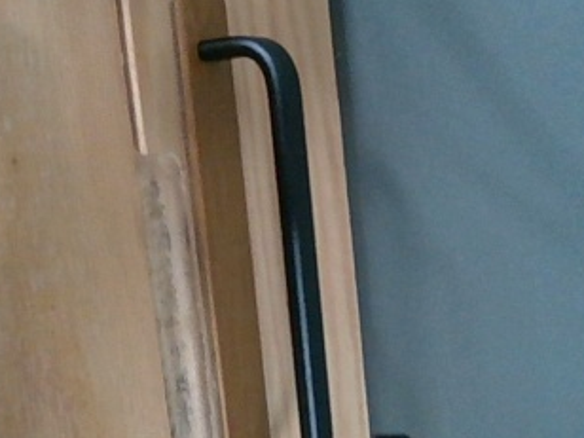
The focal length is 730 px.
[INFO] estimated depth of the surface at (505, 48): 33.8 centimeters.
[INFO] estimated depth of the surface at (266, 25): 29.2 centimeters.
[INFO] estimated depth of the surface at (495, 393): 37.1 centimeters.
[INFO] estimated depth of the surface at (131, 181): 21.3 centimeters.
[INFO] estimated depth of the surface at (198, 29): 24.5 centimeters.
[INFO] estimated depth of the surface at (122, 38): 21.5 centimeters.
